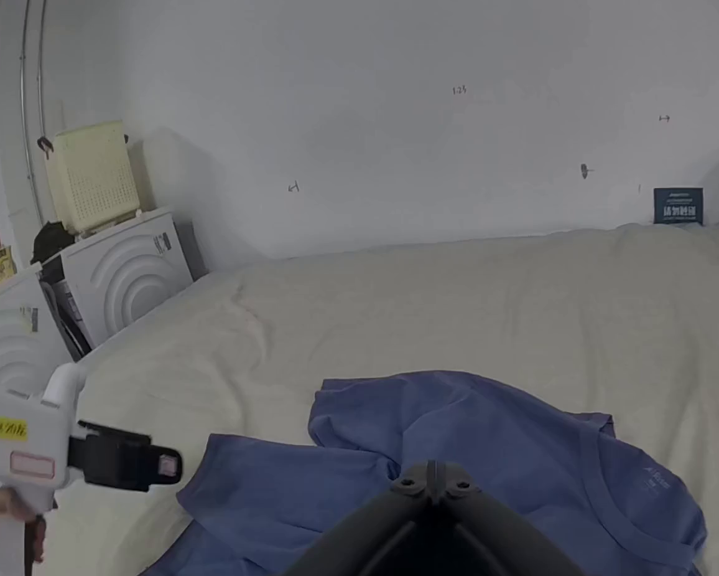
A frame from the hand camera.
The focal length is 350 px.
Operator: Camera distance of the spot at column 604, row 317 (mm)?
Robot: 430mm
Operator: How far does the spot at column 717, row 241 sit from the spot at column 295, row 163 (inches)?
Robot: 52in
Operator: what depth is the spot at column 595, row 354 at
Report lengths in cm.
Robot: 36cm
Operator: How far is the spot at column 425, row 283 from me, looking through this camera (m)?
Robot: 0.73m
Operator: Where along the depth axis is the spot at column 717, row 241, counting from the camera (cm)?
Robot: 54cm
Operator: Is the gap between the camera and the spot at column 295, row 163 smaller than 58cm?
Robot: no
